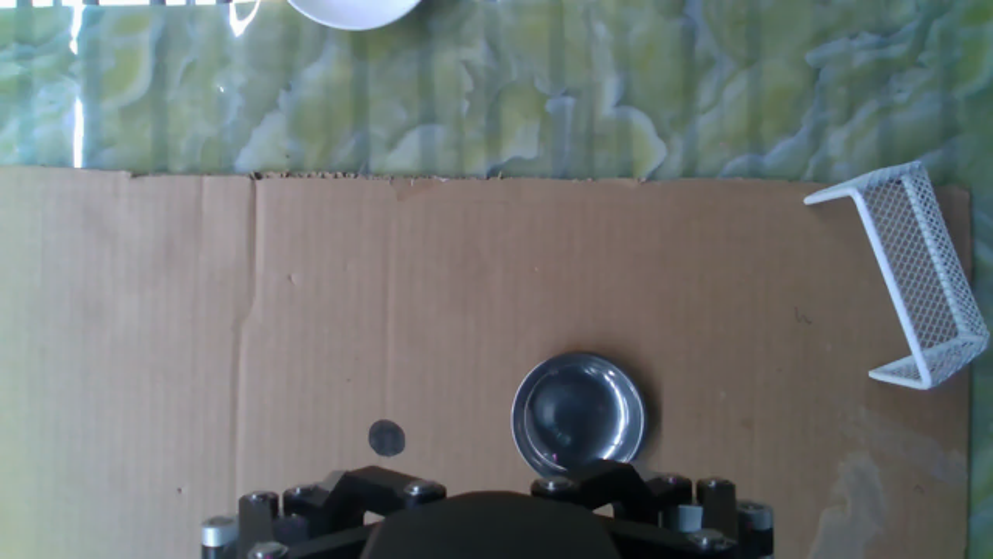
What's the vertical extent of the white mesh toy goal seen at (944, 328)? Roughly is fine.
6 centimetres.

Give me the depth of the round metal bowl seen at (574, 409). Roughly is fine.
41 centimetres.

